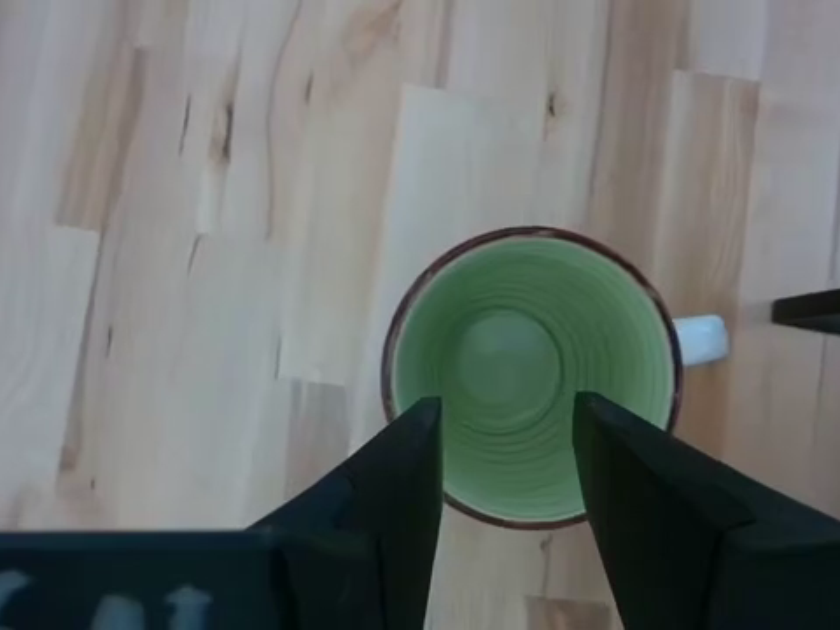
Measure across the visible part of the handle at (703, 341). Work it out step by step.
Physical size ≈ 1.4 cm
Edge pixels: (698, 317), (708, 360)
Apparent size = √((708 − 698)² + (360 − 317)²) = 44 px
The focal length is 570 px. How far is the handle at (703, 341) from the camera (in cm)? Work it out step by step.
Depth = focal length × physical size ÷ apparent size = 570 × 1.4 ÷ 44 = 18.1 cm
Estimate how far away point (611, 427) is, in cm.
8.9
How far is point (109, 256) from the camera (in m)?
0.267
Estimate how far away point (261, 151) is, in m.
0.272
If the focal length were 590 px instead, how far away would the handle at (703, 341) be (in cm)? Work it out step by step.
Depth = focal length × physical size ÷ apparent size = 590 × 1.4 ÷ 44 = 18.8 cm
